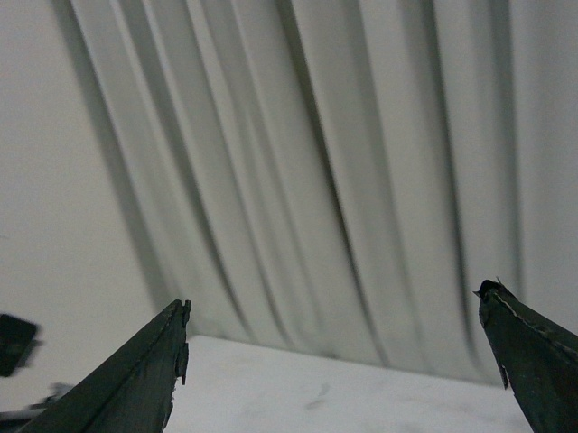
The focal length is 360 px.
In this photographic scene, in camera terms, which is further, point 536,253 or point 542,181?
point 536,253

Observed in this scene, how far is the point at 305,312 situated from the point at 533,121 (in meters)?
0.50

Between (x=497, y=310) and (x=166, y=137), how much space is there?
2.507 feet

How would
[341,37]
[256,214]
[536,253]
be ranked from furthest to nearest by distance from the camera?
1. [256,214]
2. [341,37]
3. [536,253]

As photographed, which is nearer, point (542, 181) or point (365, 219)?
point (542, 181)

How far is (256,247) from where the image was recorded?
729 millimetres

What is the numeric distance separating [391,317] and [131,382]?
0.58 meters

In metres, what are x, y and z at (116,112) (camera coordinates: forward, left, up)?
(0.832, 0.403, 0.254)

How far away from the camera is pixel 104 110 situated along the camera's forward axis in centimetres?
86.5

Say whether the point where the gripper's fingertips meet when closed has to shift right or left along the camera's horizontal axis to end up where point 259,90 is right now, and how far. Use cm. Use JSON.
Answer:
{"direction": "left", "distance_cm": 5.5}

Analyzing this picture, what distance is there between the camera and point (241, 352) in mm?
856

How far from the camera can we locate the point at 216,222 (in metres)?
0.76

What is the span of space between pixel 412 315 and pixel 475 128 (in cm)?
30.6

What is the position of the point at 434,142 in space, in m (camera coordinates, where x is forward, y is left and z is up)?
(0.454, -0.184, 0.099)

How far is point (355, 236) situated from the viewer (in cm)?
57.0

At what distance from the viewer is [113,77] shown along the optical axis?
79.5 centimetres

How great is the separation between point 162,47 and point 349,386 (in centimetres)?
70.4

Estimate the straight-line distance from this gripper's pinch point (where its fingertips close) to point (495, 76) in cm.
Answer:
41.3

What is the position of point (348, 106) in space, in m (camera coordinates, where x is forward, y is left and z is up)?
(0.498, -0.081, 0.158)

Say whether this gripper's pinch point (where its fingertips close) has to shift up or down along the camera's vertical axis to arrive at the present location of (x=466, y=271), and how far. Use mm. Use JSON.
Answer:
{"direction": "down", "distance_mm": 47}

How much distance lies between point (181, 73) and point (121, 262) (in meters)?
0.51

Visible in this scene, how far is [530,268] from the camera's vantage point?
439 millimetres

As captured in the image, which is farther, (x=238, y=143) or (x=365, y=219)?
(x=238, y=143)

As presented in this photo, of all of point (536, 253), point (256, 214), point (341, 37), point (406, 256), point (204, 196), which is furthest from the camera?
point (204, 196)

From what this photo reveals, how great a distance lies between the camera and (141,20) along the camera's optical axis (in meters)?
0.69

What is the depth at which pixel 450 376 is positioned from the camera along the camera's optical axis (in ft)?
1.94

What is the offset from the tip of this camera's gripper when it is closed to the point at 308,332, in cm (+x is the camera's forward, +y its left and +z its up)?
(64.3, -3.0, -20.8)
